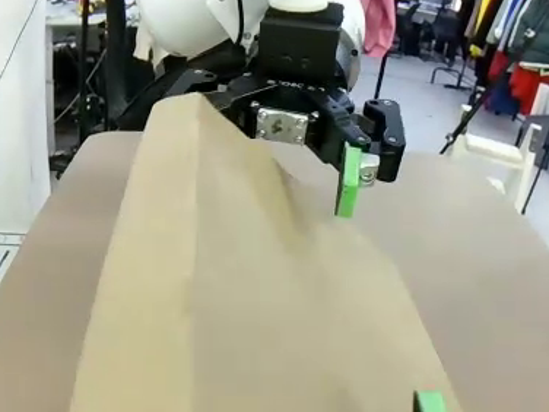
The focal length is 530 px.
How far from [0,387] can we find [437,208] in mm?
526

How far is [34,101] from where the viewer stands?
67.21 inches

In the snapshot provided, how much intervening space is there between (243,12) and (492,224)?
0.42m

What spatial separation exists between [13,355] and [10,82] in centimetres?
150.8

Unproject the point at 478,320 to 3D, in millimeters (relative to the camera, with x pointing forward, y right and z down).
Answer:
(448, 185, 102)

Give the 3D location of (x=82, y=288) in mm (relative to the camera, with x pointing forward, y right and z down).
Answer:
(435, -167, 68)

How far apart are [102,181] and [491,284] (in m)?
0.46

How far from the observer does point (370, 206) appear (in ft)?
2.06

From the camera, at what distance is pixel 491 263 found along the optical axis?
0.54 metres

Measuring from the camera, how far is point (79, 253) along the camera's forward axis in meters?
0.48

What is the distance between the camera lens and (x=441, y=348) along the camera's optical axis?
0.41m

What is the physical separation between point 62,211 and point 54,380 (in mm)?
248

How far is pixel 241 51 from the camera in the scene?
1.293 feet

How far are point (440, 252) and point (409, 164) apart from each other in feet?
0.80

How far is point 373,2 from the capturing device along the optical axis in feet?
5.77

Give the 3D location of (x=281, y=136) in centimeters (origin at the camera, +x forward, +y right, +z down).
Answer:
(32.0, 0.4, -4.2)

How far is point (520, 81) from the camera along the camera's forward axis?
3834mm

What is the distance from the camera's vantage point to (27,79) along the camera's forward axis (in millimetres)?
1627
